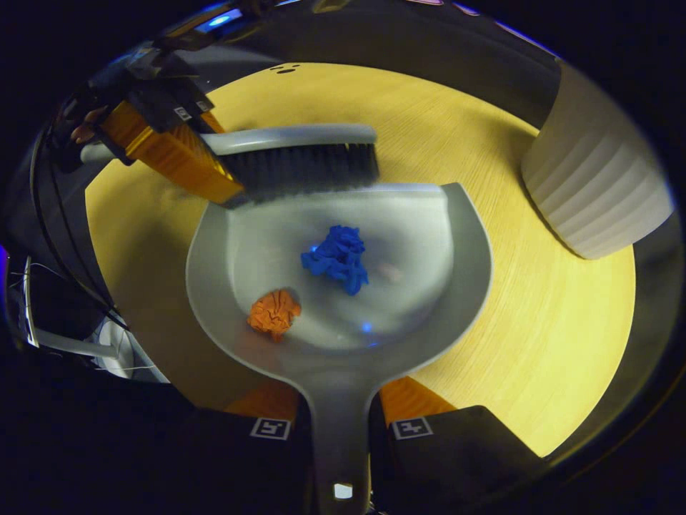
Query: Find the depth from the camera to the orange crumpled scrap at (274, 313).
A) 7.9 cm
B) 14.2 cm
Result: B
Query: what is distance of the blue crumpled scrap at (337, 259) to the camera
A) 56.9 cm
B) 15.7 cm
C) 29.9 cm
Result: B
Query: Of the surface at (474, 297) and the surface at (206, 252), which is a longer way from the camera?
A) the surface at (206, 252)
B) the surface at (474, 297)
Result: A
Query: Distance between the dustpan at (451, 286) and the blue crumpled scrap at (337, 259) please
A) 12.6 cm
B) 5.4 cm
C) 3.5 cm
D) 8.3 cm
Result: D
